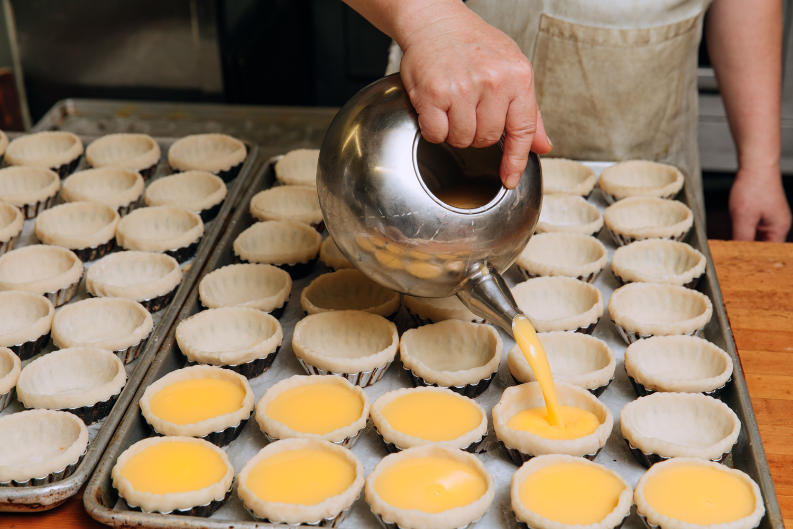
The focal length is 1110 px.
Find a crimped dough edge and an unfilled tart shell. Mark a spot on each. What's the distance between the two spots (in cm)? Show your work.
Crimped dough edge: at (536, 400), depth ≈ 73.1 cm
Unfilled tart shell: at (680, 426), depth ≈ 72.7 cm
Difference across the image ≈ 9.5 cm
Depth difference = 73.1 - 72.7 = 0.4 cm
Straight-line distance = sqrt(difference across the image^2 + depth difference^2) = sqrt(9.5^2 + 0.4^2) = 9.5 cm
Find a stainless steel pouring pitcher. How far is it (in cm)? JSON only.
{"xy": [412, 209], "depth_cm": 64.7}
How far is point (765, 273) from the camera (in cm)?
87.2
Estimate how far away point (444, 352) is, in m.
0.804
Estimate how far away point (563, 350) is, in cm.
79.5
